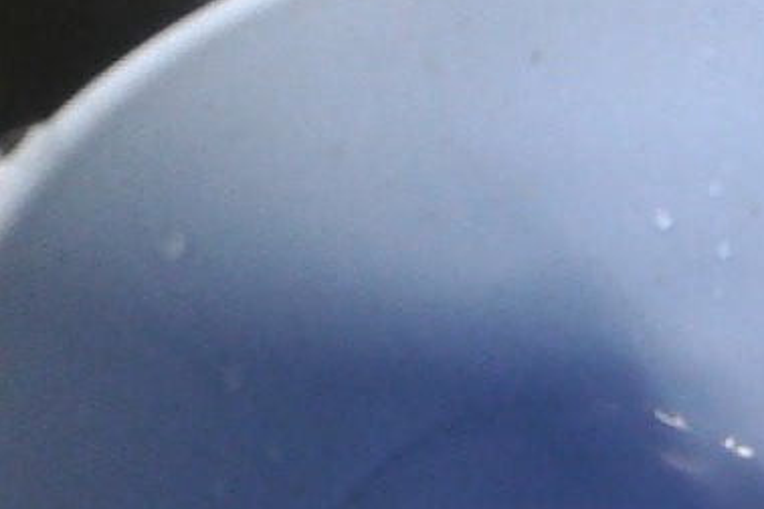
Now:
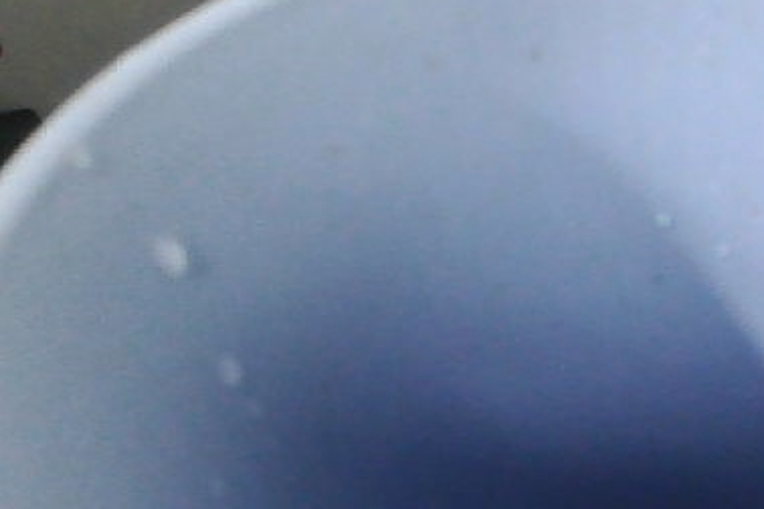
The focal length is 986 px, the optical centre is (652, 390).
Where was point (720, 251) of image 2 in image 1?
moved
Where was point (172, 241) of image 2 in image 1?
moved
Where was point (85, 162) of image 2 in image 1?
moved
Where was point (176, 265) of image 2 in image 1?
moved
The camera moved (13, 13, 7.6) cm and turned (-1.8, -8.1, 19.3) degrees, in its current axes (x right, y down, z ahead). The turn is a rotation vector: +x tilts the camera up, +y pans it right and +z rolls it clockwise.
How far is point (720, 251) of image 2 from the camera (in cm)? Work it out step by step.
In image 1: it moved, so can't triangulate
Depth by eye ≈ 11.7 cm
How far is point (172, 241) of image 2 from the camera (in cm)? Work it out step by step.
In image 1: it moved, so can't triangulate
Depth by eye ≈ 9.0 cm
